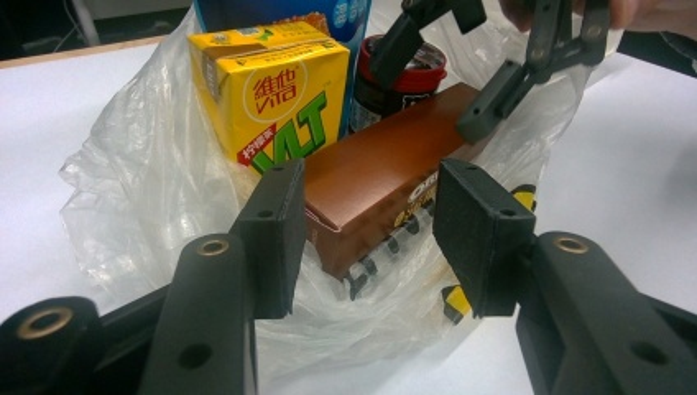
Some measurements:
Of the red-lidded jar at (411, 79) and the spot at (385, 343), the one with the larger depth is the red-lidded jar at (411, 79).
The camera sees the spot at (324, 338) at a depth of 13.4 centimeters.
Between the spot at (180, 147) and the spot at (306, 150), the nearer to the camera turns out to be the spot at (180, 147).
